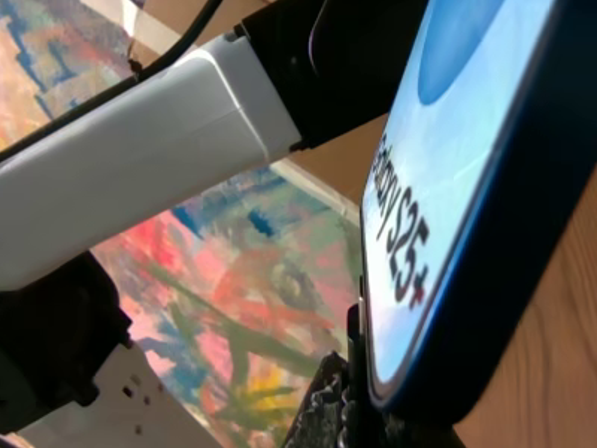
- please estimate depth for the point at (69, 147)
Give it in meters. Return JSON.
- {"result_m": 0.216}
- Guess how far the point at (158, 50) is from the lens. Give it in meters. Return JSON.
- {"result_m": 0.796}
- The point at (244, 320) or the point at (33, 82), which one's closer? Return JSON.
- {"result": "point at (33, 82)"}
- Estimate the camera's range to the point at (14, 202). Give it in meters. Return JSON.
- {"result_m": 0.230}
- distance camera the point at (590, 409)
Give it in meters. Return JSON.
- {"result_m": 0.366}
- is the point at (591, 414) closer than 0.19 meters to the camera
Return JSON.
- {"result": false}
- Please compute the straight-line distance between the point at (69, 147) and the point at (244, 320). Give it in meters. Return JSON.
- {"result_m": 0.952}
